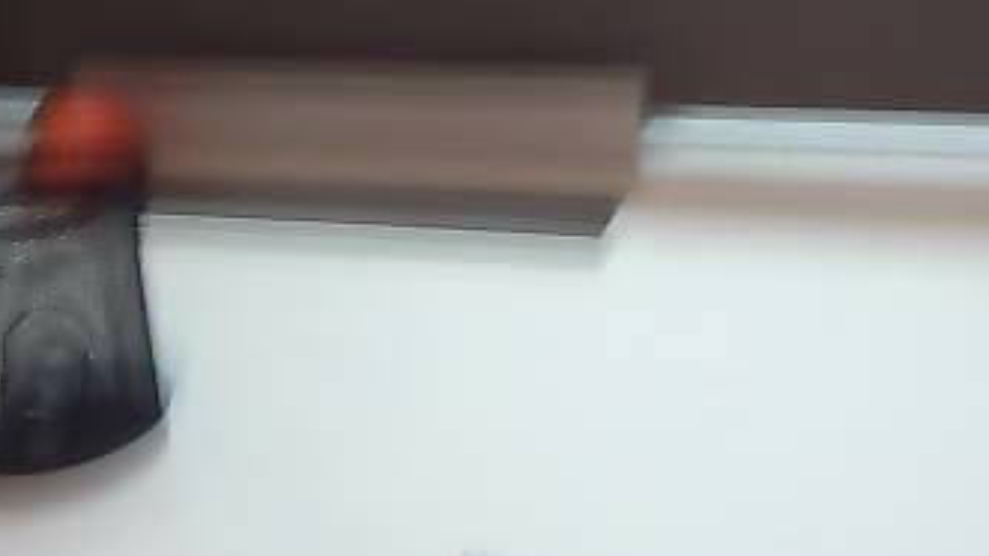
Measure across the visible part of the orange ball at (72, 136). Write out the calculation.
True size ≈ 6.3 cm
Opposite edges: (31, 136), (144, 136)
Size in the image = 144 - 31 = 113 px
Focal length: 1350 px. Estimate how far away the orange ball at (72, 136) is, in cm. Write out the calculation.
Depth = focal length · true size / size in the image = 1350 · 6.3 / 113 = 75.3 cm
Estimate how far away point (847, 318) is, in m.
0.57
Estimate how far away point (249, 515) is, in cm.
46.4
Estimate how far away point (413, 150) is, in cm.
80.0
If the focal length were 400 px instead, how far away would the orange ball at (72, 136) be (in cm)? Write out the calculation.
Depth = focal length · true size / size in the image = 400 · 6.3 / 113 = 22.3 cm
